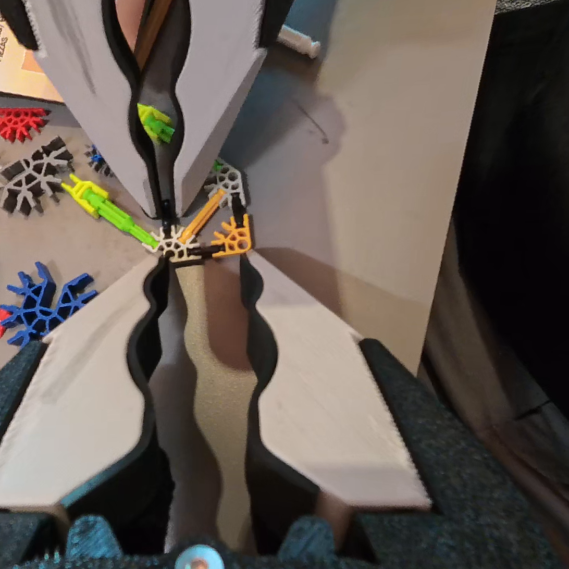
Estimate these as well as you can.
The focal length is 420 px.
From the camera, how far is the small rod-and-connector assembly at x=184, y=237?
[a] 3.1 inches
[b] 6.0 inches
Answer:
[b]
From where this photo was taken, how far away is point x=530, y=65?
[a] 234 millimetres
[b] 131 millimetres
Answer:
[a]
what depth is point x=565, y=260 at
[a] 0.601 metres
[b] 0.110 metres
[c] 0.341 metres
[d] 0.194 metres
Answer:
[d]
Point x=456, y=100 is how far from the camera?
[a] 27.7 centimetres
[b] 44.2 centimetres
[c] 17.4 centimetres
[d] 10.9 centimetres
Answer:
[c]
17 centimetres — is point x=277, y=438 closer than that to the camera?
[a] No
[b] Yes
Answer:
[b]
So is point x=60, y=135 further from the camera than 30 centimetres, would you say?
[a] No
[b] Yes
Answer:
[a]
